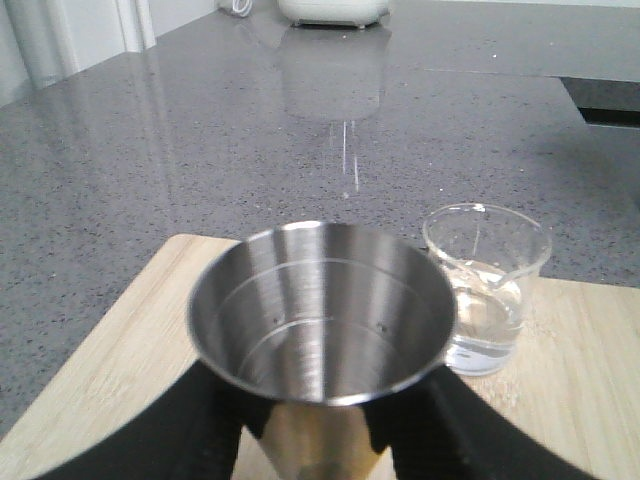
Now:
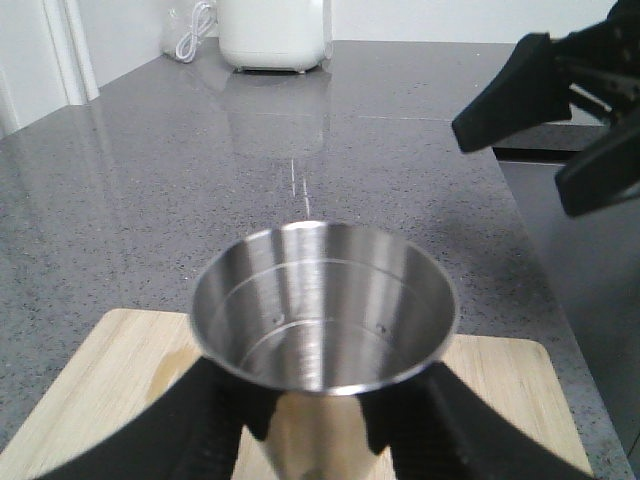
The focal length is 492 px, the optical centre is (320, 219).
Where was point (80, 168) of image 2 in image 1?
[138, 108]
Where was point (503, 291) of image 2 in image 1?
[600, 242]
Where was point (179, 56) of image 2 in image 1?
[235, 10]
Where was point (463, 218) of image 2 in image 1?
[548, 169]
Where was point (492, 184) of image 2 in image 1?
[578, 137]
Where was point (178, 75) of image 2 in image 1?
[234, 29]
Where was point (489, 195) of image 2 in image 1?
[575, 148]
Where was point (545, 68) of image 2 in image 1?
out of view
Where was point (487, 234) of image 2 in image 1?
[576, 185]
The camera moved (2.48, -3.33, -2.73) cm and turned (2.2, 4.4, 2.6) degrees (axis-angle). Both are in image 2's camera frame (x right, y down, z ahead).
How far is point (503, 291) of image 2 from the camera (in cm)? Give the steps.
Same point in image 1: (600, 242)
Lens distortion: small
Without the rotation = (600, 242) rotated by (-2.2, -4.4, -2.6) degrees = (554, 248)
Disparity in x = 554 − 503 = 51 px
Pixels from centre = 554 − 320 = 234 px
Depth = (focal length × move right − pixels from centre × move ahead) / disparity = (492 × 2.48 − 234 × (-2.73)) / 51 = (1220.16 − (-638.82)) / 51 = 1858.98 / 51 = 36.5 cm
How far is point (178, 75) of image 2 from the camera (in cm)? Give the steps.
Same point in image 1: (234, 29)
Lens distortion: small
Without the rotation = (234, 29) rotated by (-2.2, -4.4, -2.6) degrees = (188, 52)
Disparity in y = 52 − 75 = -23 px
Pixels from centre = 52 − 219 = -167 px
Depth = (focal length × move down − pixels from centre × move ahead) / disparity = (492 × (-3.33) − (-167) × (-2.73)) / (-23) = (-1638.36 − 455.91) / (-23) = -2094.27 / (-23) = 91.1 cm
